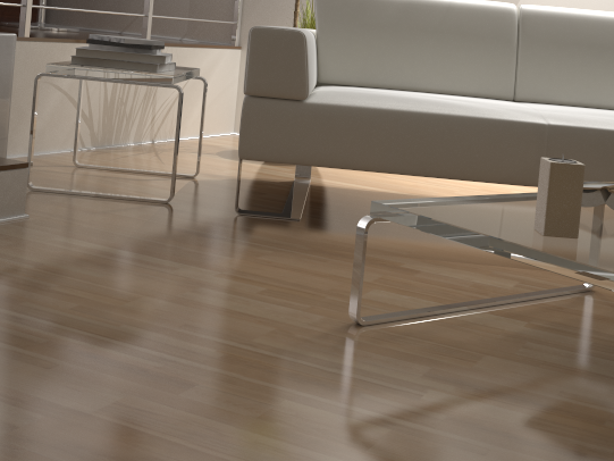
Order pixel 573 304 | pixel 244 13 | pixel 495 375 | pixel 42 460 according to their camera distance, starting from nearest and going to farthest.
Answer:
pixel 42 460, pixel 495 375, pixel 573 304, pixel 244 13

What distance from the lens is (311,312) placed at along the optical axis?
6.99 ft

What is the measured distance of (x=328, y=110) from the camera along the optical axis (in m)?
2.85

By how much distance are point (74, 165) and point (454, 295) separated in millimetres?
1836

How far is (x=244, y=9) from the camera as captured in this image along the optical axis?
498 cm

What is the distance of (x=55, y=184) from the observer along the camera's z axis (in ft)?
10.8

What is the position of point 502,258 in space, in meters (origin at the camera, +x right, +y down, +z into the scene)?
(0.54, 0.07, 2.80)

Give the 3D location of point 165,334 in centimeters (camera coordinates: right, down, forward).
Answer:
(-26, 19, 191)

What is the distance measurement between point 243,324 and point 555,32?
1.92 m

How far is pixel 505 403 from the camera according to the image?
1719mm

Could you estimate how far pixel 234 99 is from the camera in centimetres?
505

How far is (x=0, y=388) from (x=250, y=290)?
29.7 inches

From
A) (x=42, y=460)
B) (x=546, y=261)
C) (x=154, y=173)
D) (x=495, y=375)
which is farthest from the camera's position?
(x=154, y=173)

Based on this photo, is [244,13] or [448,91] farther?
[244,13]

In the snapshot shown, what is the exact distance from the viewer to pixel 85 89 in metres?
4.02

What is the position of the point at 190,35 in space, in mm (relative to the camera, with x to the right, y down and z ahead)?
(-617, -1016, 5150)

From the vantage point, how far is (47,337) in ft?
6.02

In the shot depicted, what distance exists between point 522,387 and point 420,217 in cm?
36

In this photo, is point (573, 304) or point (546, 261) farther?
point (573, 304)

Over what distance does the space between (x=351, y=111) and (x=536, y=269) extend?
671 millimetres

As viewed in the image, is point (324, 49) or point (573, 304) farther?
point (324, 49)

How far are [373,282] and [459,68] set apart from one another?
125 cm

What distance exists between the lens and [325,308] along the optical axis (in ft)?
7.13
